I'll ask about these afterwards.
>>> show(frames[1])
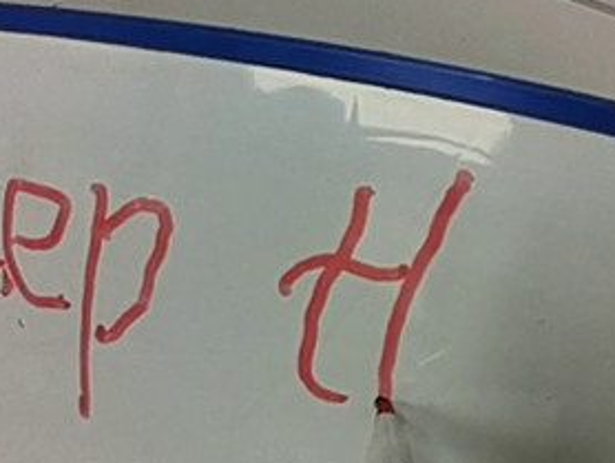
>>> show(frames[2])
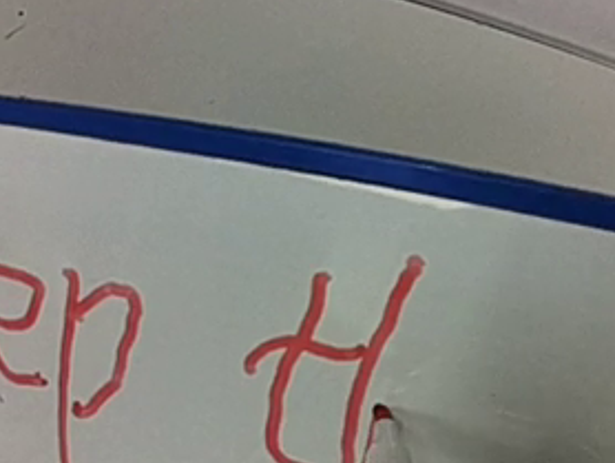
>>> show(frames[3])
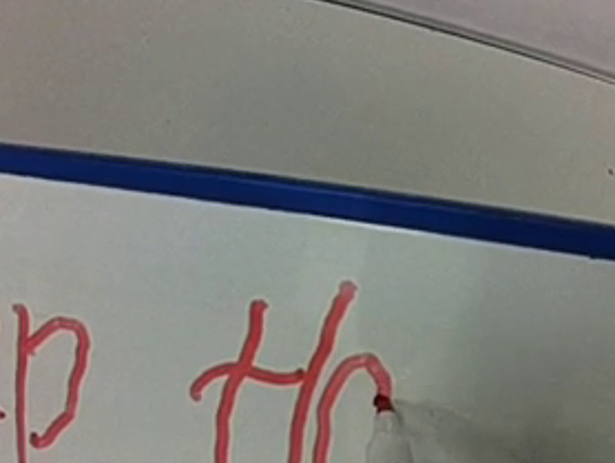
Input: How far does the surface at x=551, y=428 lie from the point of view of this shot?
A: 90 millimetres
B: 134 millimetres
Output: B
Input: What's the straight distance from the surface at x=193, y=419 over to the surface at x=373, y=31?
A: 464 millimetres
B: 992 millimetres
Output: A
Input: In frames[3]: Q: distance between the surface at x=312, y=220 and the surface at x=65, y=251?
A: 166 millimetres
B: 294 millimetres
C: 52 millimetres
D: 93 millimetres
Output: C
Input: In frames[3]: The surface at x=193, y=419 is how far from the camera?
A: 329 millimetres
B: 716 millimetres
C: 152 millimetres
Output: C
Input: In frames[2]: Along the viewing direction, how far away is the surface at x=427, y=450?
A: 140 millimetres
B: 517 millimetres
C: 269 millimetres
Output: A
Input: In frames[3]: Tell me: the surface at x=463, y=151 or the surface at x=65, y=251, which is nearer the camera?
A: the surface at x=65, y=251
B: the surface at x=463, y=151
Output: A
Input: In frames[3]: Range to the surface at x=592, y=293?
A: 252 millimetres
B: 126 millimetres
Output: B
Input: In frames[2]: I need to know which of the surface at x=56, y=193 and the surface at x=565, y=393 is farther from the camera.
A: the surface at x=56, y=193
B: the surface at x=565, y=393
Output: A
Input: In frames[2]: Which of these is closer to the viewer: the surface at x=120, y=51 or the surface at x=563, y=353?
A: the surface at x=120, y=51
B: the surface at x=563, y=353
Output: B
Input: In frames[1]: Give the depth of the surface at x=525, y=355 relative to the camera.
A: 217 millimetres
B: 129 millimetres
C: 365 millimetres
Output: B
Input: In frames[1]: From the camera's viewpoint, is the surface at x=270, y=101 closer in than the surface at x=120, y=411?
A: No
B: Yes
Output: B
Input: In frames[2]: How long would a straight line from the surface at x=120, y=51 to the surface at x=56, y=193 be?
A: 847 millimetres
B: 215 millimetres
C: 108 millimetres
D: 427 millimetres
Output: D
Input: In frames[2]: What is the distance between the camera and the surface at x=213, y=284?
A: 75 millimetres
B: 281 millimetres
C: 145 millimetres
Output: C
